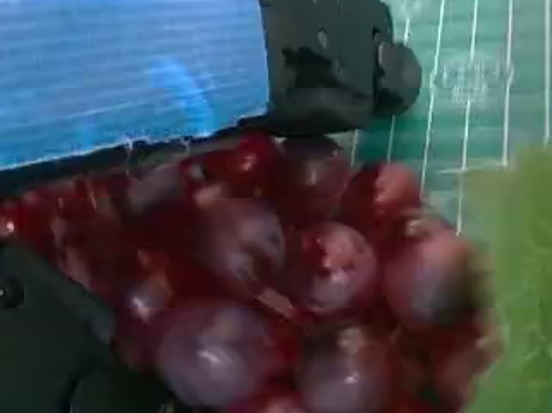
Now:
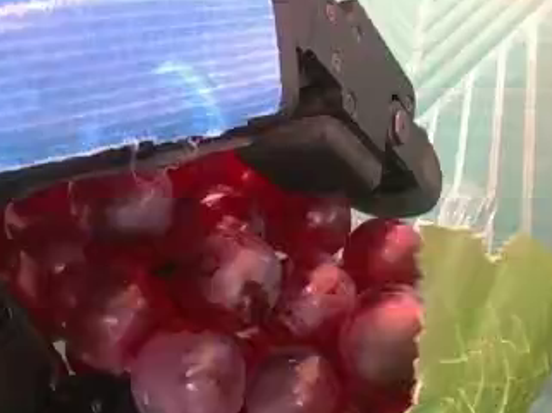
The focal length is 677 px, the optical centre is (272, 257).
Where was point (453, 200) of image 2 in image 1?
[467, 70]
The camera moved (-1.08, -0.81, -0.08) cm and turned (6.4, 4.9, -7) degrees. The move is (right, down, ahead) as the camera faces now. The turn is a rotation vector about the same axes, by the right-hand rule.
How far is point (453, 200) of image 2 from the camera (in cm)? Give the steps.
In image 1: (467, 70)
Lens distortion: small
Corrected for the turn = (467, 70) rotated by (-6.4, -4.9, 7) degrees = (418, 173)
Disparity in x = 418 − 453 = -35 px
Pixels from centre = 418 − 272 = 146 px
Depth = (focal length × move right − pixels from centre × move ahead) ÷ disparity = (677 × (-1.08) − 146 × (-0.08)) ÷ (-35) = (-731.16 − (-11.68)) ÷ (-35) = -719.48 ÷ (-35) = 20.6 cm
